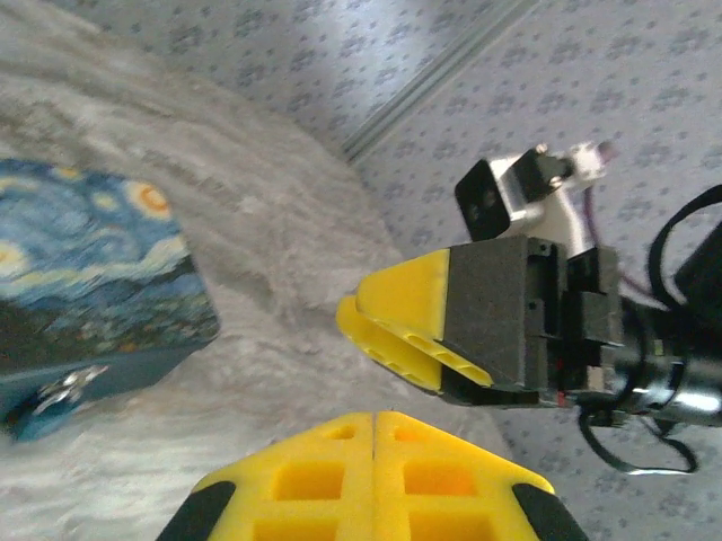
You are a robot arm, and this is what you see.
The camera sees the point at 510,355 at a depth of 16.1 cm.
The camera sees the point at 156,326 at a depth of 25.6 cm.
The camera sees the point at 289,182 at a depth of 65.1 cm.
